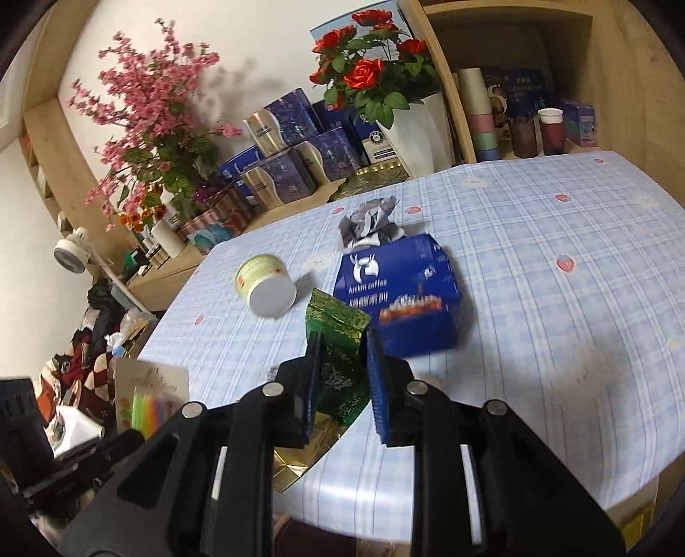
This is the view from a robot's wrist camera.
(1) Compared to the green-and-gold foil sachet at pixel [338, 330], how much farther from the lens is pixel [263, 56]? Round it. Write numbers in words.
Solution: fifty-five centimetres
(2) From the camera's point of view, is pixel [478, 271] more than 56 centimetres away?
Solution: no
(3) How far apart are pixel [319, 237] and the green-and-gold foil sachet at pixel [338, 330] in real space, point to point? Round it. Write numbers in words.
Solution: forty centimetres
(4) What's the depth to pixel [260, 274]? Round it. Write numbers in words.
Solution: thirty-four centimetres
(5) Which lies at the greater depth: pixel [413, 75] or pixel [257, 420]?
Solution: pixel [413, 75]
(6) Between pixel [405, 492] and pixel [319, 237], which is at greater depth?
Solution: pixel [319, 237]
